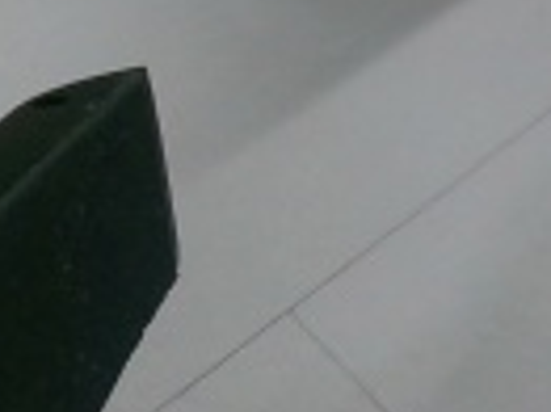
Checking: how far is the point at column 342, row 346 from my camera right now? Measure in meters. Format: JSON
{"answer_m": 0.167}
How far into the scene is the point at column 515, row 271, counting from the camera? Measure in meters. Format: JSON
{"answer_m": 0.172}
Give me the range from the camera to the point at column 494, row 388. Measure in meters. Format: JSON
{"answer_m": 0.159}
Can you tell how far the point at column 439, row 275 is from the camera? Measure in meters. Format: JSON
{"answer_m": 0.173}
What's the depth to the point at column 527, row 233? Measure in meters. Format: JSON
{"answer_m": 0.176}
Find how much deeper the point at column 347, row 73 is than the point at column 115, row 195 in this image. Measure in meters. Format: JSON
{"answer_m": 0.109}
